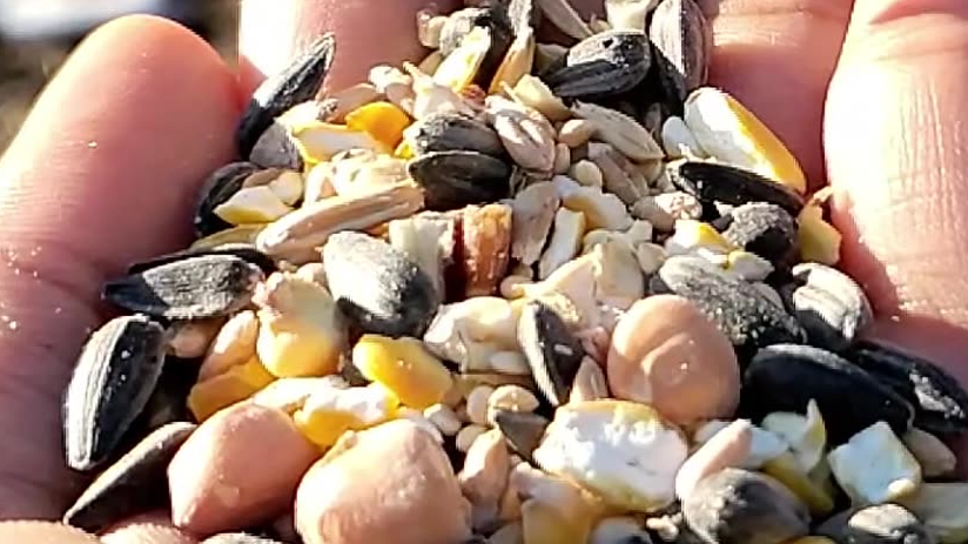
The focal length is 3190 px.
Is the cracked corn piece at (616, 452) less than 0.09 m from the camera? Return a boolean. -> False
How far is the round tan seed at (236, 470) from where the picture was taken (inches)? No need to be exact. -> 8 in.
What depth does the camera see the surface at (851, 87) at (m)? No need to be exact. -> 0.23 m.
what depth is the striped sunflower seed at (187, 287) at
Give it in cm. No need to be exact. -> 21 cm.
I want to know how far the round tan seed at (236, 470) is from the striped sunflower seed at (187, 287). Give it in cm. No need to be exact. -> 2 cm.
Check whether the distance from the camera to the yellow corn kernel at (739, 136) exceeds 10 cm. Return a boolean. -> True
